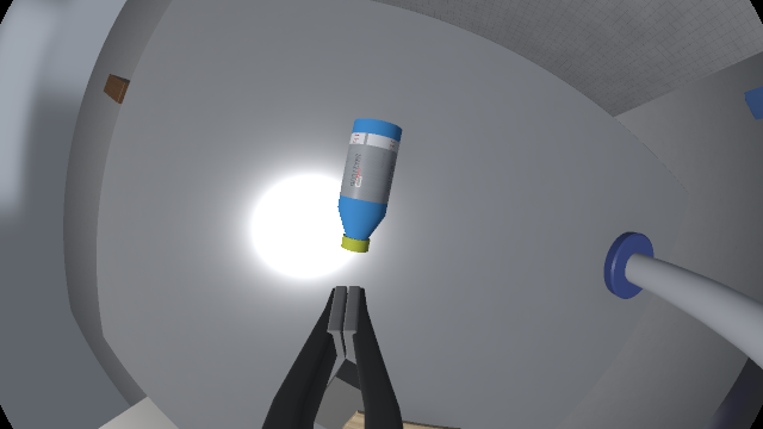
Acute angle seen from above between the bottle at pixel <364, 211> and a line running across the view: 79 degrees
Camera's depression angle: 79 degrees
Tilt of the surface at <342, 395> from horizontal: 0 degrees
